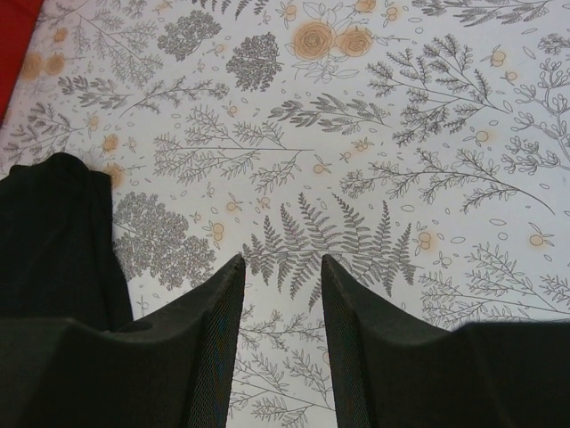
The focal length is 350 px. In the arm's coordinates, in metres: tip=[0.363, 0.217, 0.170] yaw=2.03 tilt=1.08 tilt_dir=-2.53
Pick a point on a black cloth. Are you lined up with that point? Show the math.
Black cloth: pixel (60, 271)
Spot straight below the gripper: (334, 274)
Offset right in the image ≈ -0.269 m
Offset up in the image ≈ 0.002 m
Image right, in the arm's axes = (cos(yaw), sin(yaw)) = (cos(2.03), sin(2.03)) = (-0.443, 0.896)
Image up, in the arm's axes = (-sin(yaw), cos(yaw)) = (-0.896, -0.443)
Move = offset right × image right + offset up × image up = -0.269 × (-0.443, 0.896) + 0.002 × (-0.896, -0.443) = (0.117, -0.242) m
Goal = tip + move = (0.363, 0.217) + (0.117, -0.242) = (0.480, -0.025) m
Distance to move = √(0.117² + (-0.242)²) = 0.269 m
Lined up (within 0.02 m)? 0.269 ≥ 0.02, so no
